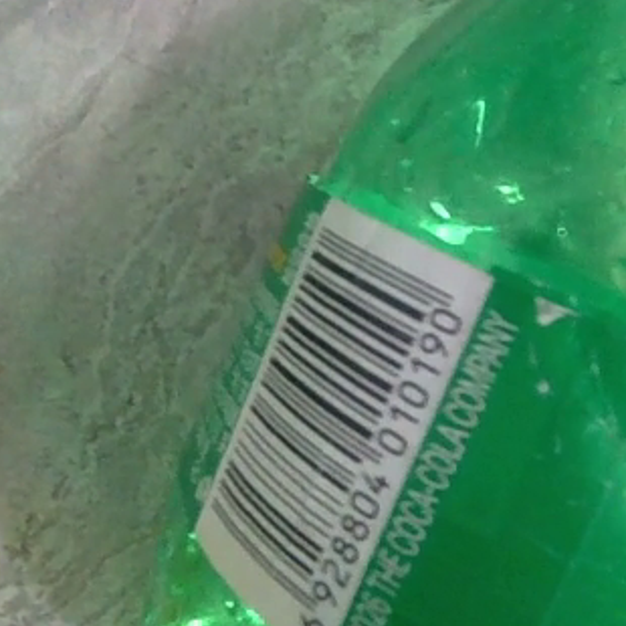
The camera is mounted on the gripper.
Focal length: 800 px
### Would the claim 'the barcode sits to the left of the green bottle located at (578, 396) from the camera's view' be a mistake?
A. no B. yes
A.

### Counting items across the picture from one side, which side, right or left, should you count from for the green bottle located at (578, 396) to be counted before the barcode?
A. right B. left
A.

